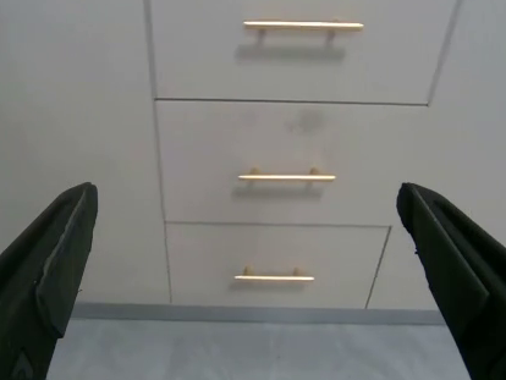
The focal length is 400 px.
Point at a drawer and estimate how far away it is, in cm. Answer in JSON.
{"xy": [220, 61], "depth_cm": 55.1}
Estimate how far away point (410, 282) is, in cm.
80.6
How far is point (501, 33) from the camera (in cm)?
52.3
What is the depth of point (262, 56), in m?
0.545
